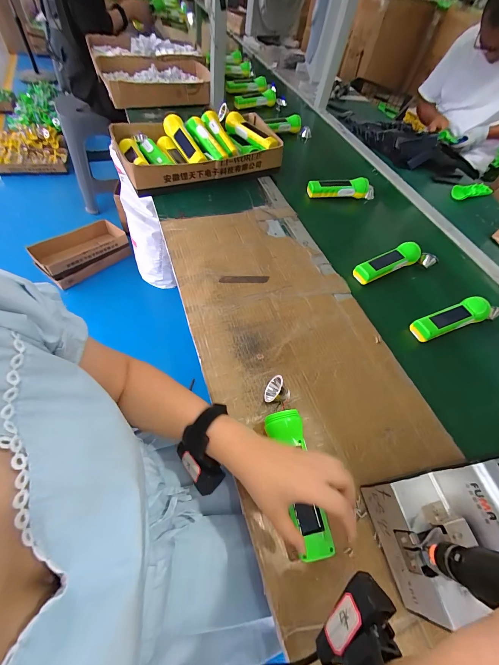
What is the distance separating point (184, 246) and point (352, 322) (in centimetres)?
38.3

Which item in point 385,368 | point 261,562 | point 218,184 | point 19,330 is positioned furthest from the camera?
point 218,184

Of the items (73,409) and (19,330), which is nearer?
(19,330)

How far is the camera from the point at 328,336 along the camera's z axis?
0.51 m

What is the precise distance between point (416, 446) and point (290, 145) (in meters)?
1.04

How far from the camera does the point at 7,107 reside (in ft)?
6.14

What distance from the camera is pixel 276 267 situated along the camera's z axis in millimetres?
578

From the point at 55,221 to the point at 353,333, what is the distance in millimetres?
1974

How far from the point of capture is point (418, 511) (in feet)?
0.97

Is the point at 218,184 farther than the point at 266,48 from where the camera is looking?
No

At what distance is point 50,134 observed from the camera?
5.771 feet

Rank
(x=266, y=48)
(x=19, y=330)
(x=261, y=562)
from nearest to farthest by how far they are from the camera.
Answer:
1. (x=19, y=330)
2. (x=261, y=562)
3. (x=266, y=48)

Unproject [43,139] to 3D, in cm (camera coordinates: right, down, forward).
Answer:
(-132.5, -123.7, 174.8)

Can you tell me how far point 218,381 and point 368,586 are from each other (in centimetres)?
28.7

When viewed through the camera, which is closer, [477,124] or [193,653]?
[193,653]

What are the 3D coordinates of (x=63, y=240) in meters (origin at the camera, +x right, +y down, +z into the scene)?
(-0.988, -0.488, 1.447)

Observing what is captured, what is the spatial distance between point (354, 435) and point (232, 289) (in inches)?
13.10

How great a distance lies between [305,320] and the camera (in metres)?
0.51

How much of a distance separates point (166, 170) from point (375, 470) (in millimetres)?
717

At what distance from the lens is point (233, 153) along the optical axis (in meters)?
0.67

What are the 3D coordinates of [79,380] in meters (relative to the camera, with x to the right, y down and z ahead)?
(-0.140, 0.040, 0.223)

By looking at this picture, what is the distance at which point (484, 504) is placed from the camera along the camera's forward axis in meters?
0.26

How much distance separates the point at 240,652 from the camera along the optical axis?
36.4 cm
